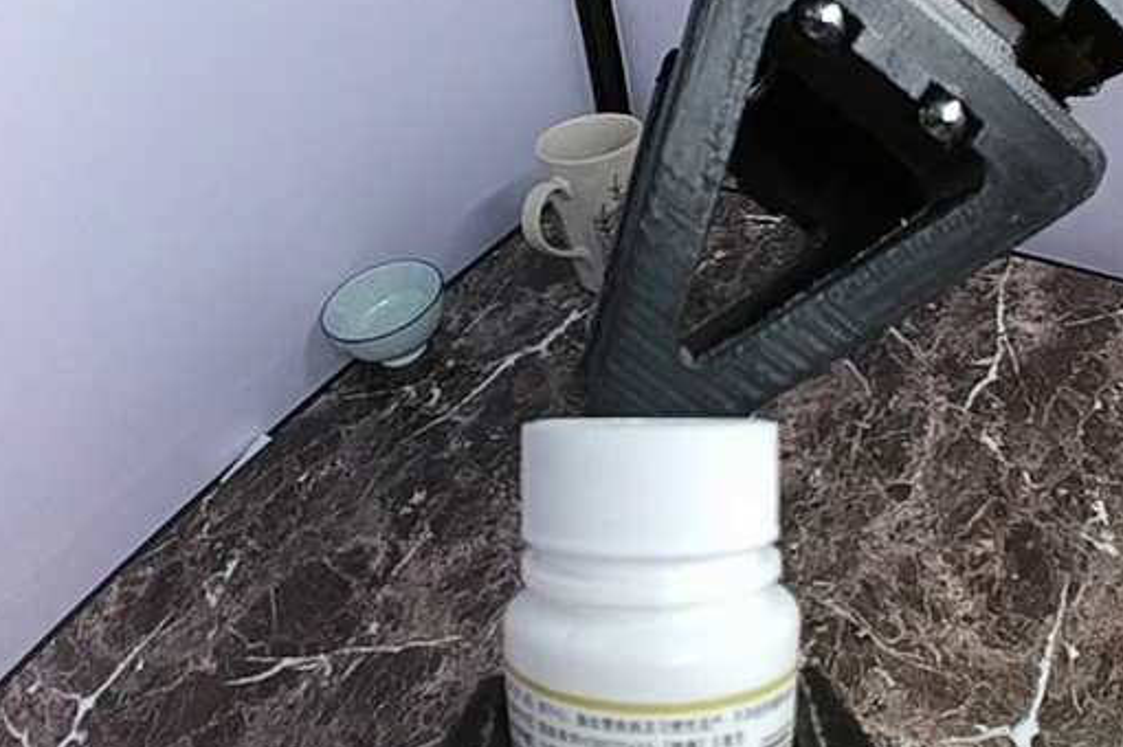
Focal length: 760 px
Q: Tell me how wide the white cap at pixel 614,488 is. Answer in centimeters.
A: About 1.3 cm.
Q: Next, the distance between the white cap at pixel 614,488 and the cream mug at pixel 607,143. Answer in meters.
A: About 0.596 m.
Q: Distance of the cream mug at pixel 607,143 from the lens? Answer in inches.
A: About 25.3 in.
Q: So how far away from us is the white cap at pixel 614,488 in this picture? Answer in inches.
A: About 2.7 in.
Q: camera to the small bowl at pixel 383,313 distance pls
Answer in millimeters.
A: About 648 mm.
